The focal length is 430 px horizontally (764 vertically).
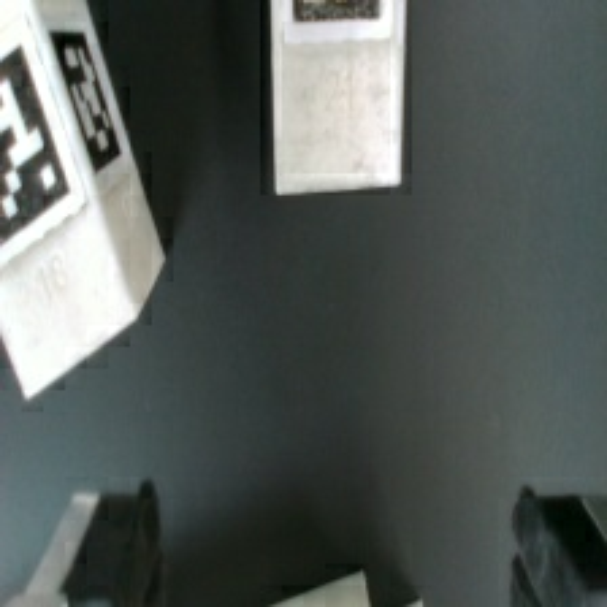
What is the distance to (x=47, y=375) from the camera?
0.340 ft

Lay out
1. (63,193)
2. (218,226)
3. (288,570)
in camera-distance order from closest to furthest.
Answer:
(63,193)
(218,226)
(288,570)

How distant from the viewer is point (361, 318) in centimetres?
14.2

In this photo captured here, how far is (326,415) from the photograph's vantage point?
0.147 meters

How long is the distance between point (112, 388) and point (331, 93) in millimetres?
90

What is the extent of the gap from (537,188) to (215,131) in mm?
104

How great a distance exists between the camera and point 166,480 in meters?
0.146

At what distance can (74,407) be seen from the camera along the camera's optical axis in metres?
0.139

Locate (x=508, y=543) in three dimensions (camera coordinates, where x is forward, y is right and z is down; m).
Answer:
(0.163, 0.076, 0.052)

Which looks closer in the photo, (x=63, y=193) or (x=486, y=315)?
(x=63, y=193)

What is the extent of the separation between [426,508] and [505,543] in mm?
33

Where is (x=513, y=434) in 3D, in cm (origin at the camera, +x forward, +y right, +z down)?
(15.5, 7.4, 2.8)

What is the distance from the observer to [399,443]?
151mm

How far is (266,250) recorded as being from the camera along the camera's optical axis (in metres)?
0.135

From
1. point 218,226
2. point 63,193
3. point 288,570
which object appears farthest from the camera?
point 288,570

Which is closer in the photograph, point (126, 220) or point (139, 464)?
point (126, 220)

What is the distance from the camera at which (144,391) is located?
14.0 cm

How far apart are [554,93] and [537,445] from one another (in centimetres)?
7.0

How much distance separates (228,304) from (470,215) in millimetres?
80

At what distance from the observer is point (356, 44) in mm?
98

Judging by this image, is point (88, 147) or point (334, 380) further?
point (334, 380)

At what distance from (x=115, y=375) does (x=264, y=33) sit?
77 millimetres

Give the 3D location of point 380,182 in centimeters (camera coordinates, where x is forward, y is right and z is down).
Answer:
(10.4, 1.8, -1.6)
